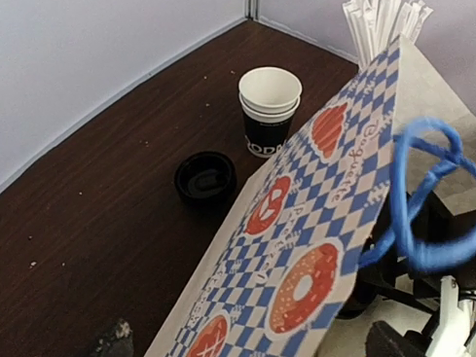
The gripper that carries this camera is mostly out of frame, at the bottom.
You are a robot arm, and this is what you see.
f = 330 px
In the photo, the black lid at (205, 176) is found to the left of the gripper.
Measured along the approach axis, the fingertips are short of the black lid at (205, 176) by three hundred seventy-nine millimetres.
